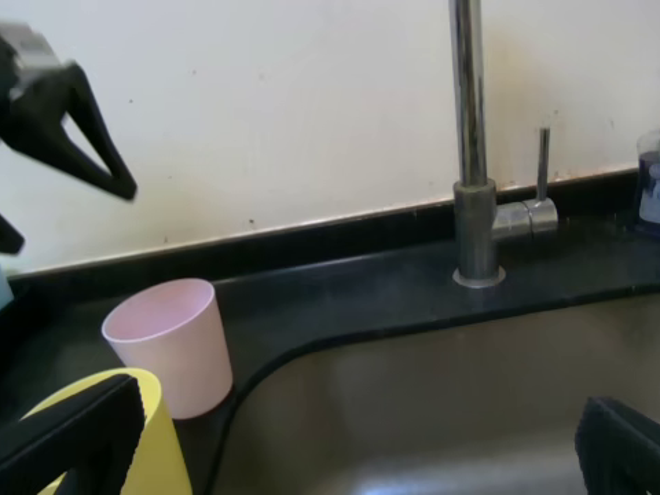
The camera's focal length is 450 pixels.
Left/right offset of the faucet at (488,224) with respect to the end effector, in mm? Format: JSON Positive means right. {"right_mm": 111}
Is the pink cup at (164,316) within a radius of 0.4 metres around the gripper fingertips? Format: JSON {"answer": true}
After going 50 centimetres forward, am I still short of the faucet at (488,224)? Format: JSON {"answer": false}
